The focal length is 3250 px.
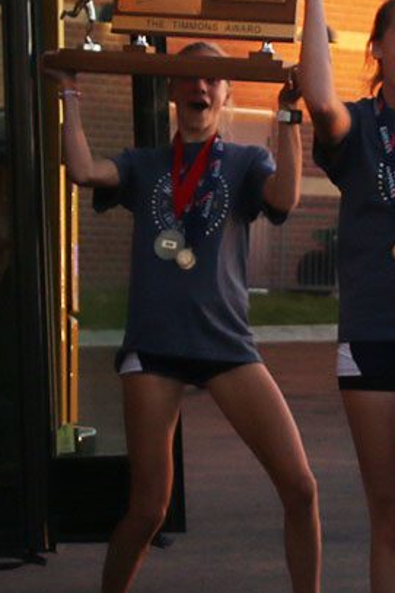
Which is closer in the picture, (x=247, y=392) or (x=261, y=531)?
(x=247, y=392)

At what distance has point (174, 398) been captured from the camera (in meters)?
8.93

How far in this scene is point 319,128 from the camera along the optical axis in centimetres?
819

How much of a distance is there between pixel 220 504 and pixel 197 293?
22.1 feet

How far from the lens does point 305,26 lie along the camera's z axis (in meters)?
8.23

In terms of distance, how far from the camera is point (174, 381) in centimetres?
890

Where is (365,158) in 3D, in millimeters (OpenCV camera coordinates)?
(427, -352, 8283)

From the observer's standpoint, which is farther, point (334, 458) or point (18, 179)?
point (334, 458)

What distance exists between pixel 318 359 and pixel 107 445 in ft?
69.9

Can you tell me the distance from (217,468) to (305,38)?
9750 mm

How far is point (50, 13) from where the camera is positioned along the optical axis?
944 cm

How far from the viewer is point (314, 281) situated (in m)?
43.3

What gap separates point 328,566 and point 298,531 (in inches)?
131

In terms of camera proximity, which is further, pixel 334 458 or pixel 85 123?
pixel 334 458

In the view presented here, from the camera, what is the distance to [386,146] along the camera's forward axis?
27.1 ft

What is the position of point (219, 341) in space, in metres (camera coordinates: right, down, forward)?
(0.06, 0.12, 8.87)

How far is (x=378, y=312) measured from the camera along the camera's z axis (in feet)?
26.6

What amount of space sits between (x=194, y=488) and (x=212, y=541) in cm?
285

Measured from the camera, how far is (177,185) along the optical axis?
9.00 meters

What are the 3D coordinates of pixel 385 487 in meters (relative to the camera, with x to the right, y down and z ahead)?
(0.47, 0.48, 8.14)

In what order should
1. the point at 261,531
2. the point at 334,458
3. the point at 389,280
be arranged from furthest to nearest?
the point at 334,458 > the point at 261,531 > the point at 389,280

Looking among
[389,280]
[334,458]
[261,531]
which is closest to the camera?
[389,280]

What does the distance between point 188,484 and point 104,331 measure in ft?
22.7
